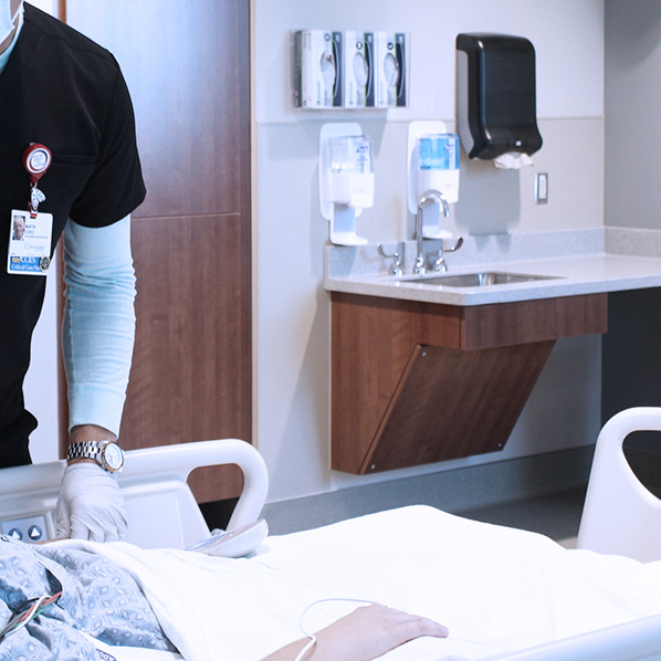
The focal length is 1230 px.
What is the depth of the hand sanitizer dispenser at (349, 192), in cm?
403.5
